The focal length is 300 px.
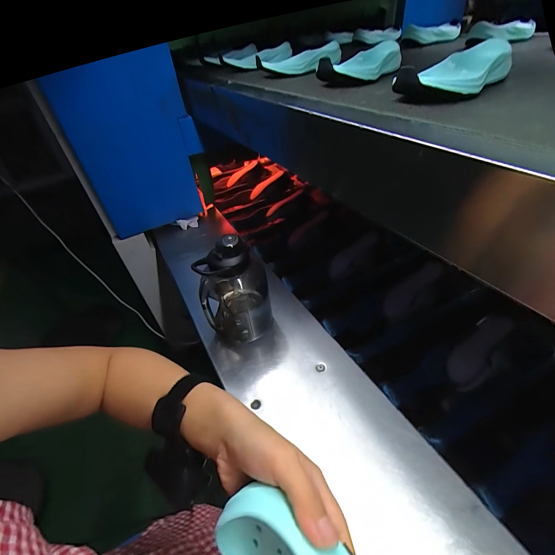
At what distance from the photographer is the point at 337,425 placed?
1.592 ft

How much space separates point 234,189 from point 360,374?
1.016 metres

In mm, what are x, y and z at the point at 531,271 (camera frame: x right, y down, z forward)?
(385, -8, 450)

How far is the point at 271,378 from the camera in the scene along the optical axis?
0.559m

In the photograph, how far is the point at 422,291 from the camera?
27.56 inches

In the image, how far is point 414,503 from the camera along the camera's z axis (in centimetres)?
39.6

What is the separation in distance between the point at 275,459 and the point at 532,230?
0.474m

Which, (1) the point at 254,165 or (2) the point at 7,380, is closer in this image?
(2) the point at 7,380

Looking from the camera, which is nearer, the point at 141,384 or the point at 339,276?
the point at 141,384

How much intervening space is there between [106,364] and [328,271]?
2.058 feet

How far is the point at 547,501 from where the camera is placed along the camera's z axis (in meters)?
0.426

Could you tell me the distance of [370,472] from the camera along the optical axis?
1.407ft

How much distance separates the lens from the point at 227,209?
4.146ft

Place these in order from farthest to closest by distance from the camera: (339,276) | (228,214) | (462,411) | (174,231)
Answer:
(228,214) → (174,231) → (339,276) → (462,411)

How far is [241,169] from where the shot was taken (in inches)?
52.54

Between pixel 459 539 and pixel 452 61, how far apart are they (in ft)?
2.018

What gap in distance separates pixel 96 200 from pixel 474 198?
104.2 centimetres

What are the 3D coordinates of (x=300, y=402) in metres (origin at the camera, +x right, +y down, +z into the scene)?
(0.040, 0.218, 0.519)

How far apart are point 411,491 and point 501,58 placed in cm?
57.4

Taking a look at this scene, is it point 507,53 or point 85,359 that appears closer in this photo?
point 85,359

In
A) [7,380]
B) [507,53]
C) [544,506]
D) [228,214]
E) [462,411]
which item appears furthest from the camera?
[228,214]

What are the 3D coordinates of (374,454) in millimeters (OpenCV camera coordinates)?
(145, 265, 446)

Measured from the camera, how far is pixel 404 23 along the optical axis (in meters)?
0.991
